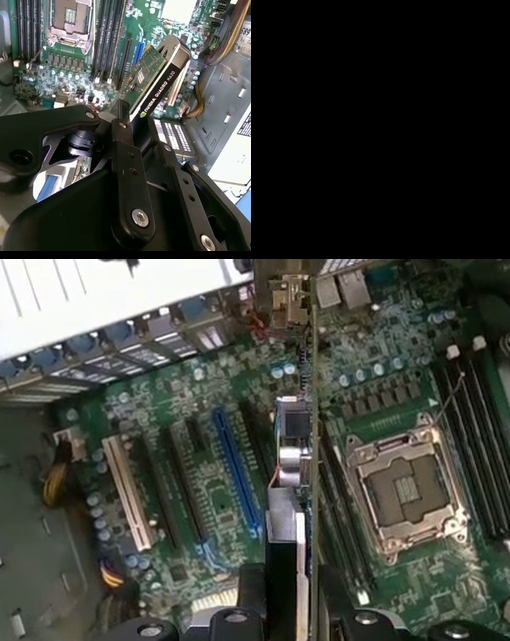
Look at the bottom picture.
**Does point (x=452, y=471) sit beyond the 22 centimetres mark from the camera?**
yes

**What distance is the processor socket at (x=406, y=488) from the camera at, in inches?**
around 15.1 inches

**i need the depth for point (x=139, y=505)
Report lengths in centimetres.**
around 37.9 centimetres

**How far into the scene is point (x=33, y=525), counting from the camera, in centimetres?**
around 31.8 centimetres

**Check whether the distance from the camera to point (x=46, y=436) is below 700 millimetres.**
yes

